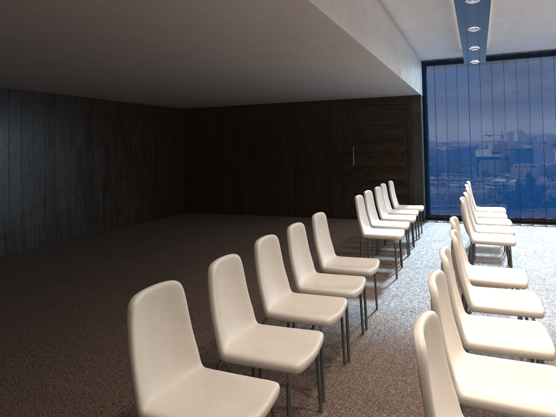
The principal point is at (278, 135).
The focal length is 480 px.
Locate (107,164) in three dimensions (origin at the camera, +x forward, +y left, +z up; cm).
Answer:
(897, 321, -55)

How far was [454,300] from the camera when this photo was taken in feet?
8.25

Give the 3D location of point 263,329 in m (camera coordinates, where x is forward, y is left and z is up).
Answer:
(2.70, 0.08, -1.11)

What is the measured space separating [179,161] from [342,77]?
5680 mm

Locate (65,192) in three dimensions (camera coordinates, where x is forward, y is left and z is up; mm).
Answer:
(8037, 3581, -971)

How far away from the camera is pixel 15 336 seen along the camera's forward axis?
3.89 meters

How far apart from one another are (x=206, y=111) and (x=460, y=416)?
32.0 feet

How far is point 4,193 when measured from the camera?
275 inches

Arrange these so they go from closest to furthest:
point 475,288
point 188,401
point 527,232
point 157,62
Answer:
point 188,401 → point 475,288 → point 157,62 → point 527,232

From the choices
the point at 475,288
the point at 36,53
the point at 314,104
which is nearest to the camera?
the point at 475,288

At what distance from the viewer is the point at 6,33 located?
3.82 metres

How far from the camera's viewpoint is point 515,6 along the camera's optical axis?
5802mm

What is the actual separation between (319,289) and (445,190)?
6522mm

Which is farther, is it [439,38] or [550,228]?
[550,228]

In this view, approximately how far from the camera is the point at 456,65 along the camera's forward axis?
918cm

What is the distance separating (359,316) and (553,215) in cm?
606

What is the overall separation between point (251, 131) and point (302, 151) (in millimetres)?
1284

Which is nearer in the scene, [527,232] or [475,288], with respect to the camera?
[475,288]

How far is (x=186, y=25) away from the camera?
369 cm

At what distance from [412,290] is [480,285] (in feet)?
2.46

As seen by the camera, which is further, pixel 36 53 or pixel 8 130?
pixel 8 130

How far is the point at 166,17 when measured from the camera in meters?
3.46

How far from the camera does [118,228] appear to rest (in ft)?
30.1
